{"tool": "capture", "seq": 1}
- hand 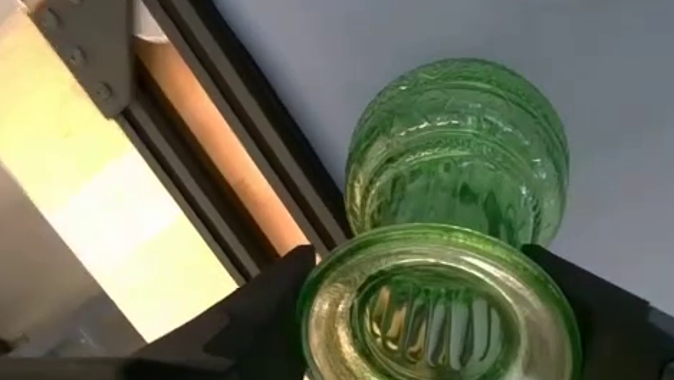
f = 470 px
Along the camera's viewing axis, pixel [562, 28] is 0.17 m out.
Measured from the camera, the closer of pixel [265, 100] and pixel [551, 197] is pixel [551, 197].
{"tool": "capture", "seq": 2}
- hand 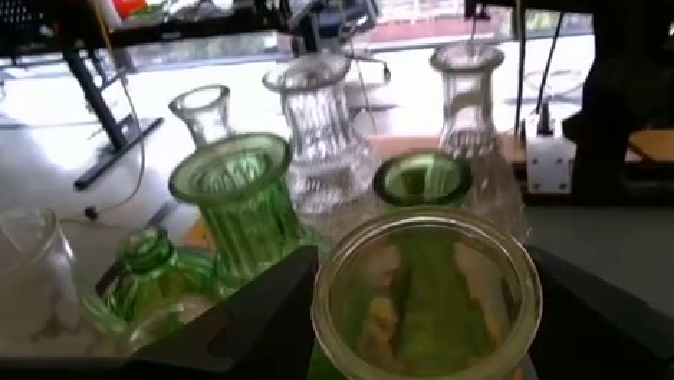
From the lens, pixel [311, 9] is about 2.03 m away.
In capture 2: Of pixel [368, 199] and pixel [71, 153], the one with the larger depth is pixel [71, 153].
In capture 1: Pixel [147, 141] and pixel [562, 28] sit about 0.19 m from each other.
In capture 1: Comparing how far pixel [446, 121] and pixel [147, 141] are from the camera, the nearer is pixel [446, 121].
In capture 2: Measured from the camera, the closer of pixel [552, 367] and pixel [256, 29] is pixel [552, 367].
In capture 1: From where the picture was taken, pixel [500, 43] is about 0.18 m away.
